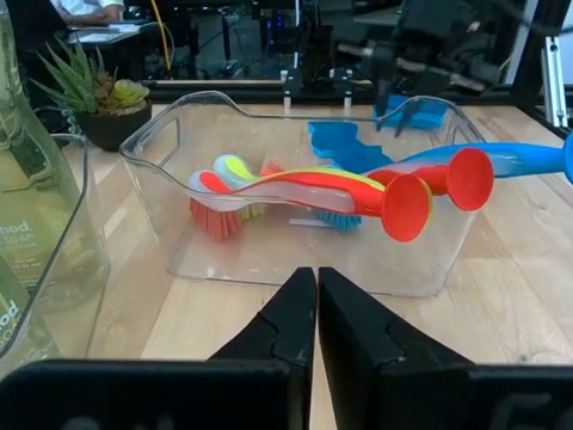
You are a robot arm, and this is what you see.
Comparing how far the point at <572, 86> and the point at <500, 321> are from the camera, the nearer is the point at <500, 321>.
As for the point at <362, 375> and the point at <505, 333>, the farther away is the point at <505, 333>.
From the lens, the point at <555, 361> is about 242 millimeters away.
The distance from the camera to the point at <558, 115> comes out to 601 millimeters.
Seen from the camera, the point at <80, 300> lies at a depth of 268 millimeters.
distance from the point at <572, 86> to the point at <558, 115> is roughly 156 millimeters
Taking depth into account, the point at <555, 361> and the point at <80, 300> are 317 millimeters apart.
